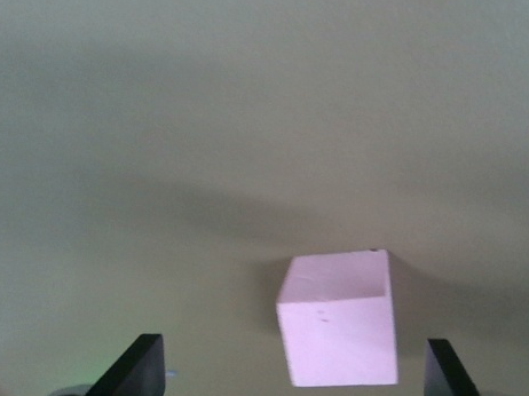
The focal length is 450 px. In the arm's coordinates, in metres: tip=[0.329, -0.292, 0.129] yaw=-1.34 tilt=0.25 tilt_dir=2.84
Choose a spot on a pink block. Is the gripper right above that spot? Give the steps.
Pink block: at (333, 305)
Going straight down, the gripper lands at: (334, 224)
Error right in the image ≈ 0.005 m
Error up in the image ≈ -0.025 m
Image right, in the arm's axes = (cos(yaw), sin(yaw)) = (cos(-1.34), sin(-1.34)) = (0.229, -0.973)
Image up, in the arm's axes = (-sin(yaw), cos(yaw)) = (0.973, 0.229)
Move = error right × image right + error up × image up = 0.005 × (0.229, -0.973) + (-0.025) × (0.973, 0.229) = (-0.023, -0.011) m
Target = tip + move = (0.329, -0.292) + (-0.023, -0.011) = (0.306, -0.303) m
Length of the move = √((-0.023)² + (-0.011)²) = 0.025 m
Lined up (within 0.02 m)? 0.025 ≥ 0.02, so no
